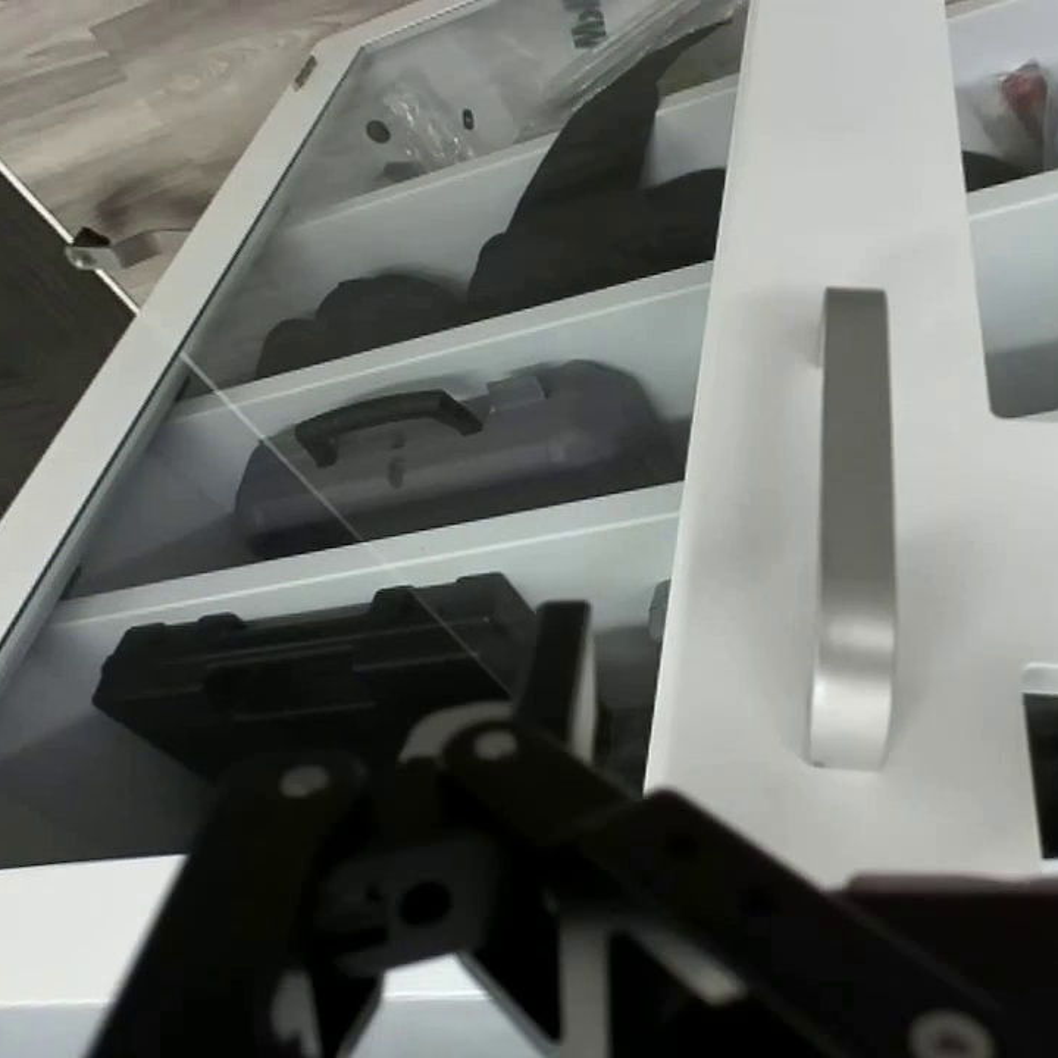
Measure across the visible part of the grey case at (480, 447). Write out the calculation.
True span ≈ 34.4 cm
Edges: (238, 492), (655, 415)
Apparent span = √((655 - 238)² + (492 - 415)²) = 424 px
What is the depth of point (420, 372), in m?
0.81
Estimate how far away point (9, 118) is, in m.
1.57
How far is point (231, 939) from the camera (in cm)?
8.6
